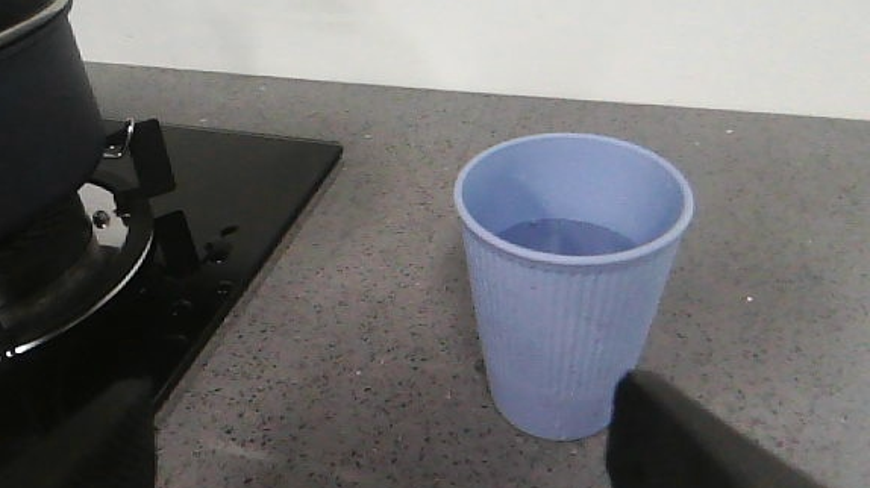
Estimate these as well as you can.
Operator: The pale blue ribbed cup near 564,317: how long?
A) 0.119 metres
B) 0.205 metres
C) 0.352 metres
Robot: A
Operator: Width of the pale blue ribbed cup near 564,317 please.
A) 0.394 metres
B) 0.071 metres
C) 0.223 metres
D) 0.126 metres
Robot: B
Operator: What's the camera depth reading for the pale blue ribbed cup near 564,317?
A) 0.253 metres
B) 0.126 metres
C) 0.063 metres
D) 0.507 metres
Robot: A
